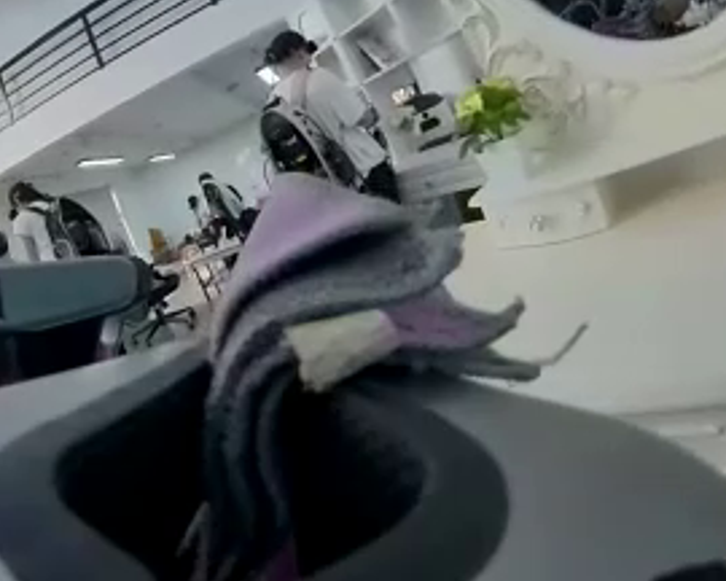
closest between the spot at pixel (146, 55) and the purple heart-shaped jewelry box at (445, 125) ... Not found.
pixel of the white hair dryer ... No white hair dryer visible.
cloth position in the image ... (318, 324)
